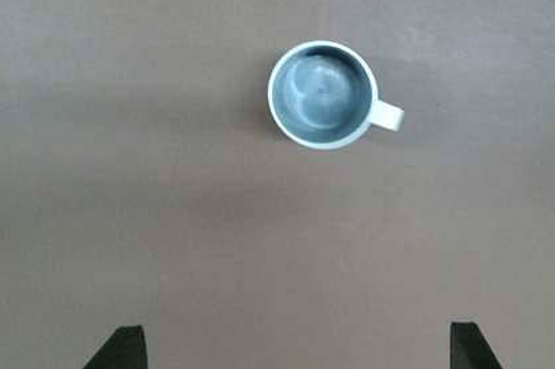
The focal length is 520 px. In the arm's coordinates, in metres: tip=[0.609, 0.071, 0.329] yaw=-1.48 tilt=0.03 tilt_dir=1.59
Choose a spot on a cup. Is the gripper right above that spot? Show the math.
Cup: pixel (322, 87)
Spot straight below the gripper: (330, 169)
Offset right in the image ≈ -0.006 m
Offset up in the image ≈ 0.078 m
Image right, in the arm's axes = (cos(yaw), sin(yaw)) = (cos(-1.48), sin(-1.48)) = (0.091, -0.996)
Image up, in the arm's axes = (-sin(yaw), cos(yaw)) = (0.996, 0.091)
Move = offset right × image right + offset up × image up = -0.006 × (0.091, -0.996) + 0.078 × (0.996, 0.091) = (0.077, 0.013) m
Goal = tip + move = (0.609, 0.071) + (0.077, 0.013) = (0.686, 0.084) m
Distance to move = √(0.077² + 0.013²) = 0.078 m
Lined up (within 0.02 m)? 0.078 ≥ 0.02, so no
